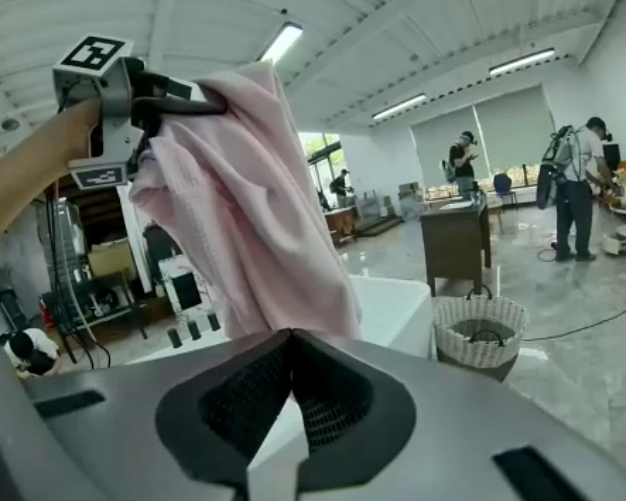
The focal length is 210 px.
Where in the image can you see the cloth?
(245, 203)

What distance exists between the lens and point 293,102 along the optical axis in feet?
10.721

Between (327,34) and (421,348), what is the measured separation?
2.968m

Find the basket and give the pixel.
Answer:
[481, 330]

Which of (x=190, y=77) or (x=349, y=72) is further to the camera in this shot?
(x=349, y=72)

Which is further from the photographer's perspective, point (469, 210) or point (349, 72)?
point (349, 72)

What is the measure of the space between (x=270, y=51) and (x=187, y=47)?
2.890 ft

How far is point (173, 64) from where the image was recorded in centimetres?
151.0

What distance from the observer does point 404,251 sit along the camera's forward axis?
3336 millimetres

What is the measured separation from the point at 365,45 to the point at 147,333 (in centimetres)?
459.1

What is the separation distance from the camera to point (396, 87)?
3.223 meters

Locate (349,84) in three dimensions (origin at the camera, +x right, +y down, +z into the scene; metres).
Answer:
(0.671, -2.772, 2.987)

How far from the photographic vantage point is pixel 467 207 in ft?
5.052

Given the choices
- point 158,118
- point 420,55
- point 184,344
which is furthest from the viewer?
point 420,55

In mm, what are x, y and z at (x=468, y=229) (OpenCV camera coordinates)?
(1181, -133, 1445)

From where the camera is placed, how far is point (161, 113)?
16.4cm

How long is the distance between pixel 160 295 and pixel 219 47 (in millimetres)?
3182

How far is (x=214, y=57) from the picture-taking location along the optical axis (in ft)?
5.411

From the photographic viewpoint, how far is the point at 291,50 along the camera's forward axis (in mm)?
1891
